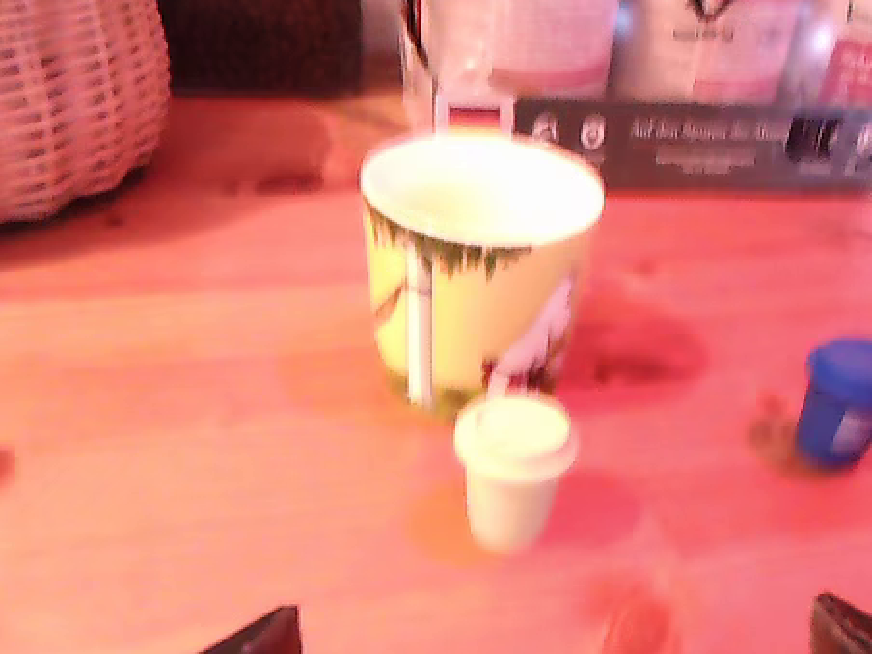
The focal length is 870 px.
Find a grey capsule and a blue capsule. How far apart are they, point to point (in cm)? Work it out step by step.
Grey capsule: pixel (514, 469), depth ≈ 24.7 cm
Blue capsule: pixel (849, 400), depth ≈ 29.4 cm
Gap in the image plane ≈ 11.5 cm
Depth gap = 29.4 - 24.7 = 4.7 cm
Distance = √(gap in the image plane² + depth gap²) = √(11.5² + 4.7²) = 12.4 cm
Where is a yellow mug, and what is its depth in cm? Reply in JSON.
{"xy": [481, 263], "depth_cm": 27.0}
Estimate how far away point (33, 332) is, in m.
0.338
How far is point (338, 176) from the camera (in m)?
0.474
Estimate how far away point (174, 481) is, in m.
0.284
